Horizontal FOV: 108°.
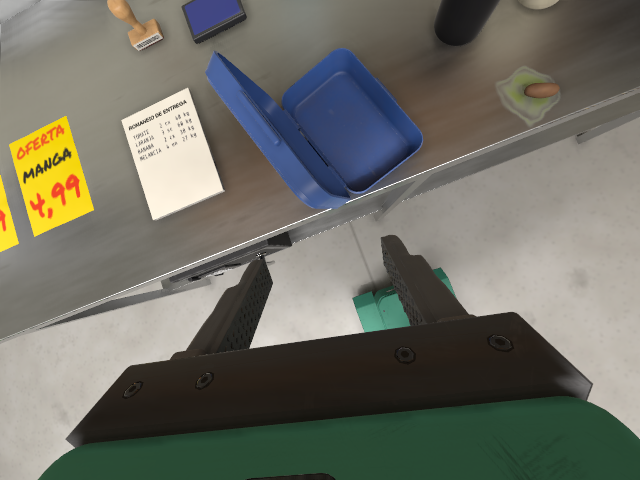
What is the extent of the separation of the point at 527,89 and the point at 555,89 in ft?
0.116

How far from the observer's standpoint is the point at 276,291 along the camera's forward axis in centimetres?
133.3

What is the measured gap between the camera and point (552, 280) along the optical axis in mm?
1155

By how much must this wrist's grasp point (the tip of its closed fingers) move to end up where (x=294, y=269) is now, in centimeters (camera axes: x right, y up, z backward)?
(-14.8, -15.4, -117.1)

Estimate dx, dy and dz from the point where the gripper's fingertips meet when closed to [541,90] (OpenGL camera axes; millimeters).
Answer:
(329, 238, -196)

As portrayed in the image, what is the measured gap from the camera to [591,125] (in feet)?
2.857

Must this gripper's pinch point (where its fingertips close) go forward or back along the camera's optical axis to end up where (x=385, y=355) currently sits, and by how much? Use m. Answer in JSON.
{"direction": "back", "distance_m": 0.097}

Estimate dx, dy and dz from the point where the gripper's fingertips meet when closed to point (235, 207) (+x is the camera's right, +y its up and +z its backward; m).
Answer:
(-0.157, 0.073, -0.272)

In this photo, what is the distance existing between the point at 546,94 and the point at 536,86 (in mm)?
21

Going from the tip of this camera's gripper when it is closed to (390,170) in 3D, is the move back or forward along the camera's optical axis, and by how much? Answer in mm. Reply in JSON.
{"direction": "forward", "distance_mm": 197}

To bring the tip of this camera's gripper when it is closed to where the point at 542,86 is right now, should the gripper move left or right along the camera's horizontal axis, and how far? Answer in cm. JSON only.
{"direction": "right", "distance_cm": 32.9}

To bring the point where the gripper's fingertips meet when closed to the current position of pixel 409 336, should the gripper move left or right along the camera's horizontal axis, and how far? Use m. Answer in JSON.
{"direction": "right", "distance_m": 0.020}

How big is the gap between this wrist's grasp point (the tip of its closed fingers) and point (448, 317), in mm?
87

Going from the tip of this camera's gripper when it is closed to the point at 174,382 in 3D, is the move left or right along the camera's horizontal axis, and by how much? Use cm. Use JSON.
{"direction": "left", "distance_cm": 4.1}

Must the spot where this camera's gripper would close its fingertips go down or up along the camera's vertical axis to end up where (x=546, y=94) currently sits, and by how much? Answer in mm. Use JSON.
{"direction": "up", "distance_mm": 234}

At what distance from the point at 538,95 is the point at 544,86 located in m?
0.012

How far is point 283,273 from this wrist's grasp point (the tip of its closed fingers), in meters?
1.211

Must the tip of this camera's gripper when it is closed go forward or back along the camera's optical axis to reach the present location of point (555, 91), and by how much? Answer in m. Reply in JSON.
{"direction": "forward", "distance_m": 0.196}

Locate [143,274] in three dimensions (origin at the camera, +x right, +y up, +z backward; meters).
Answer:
(-0.337, -0.066, -0.443)

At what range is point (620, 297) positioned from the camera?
111.5 centimetres
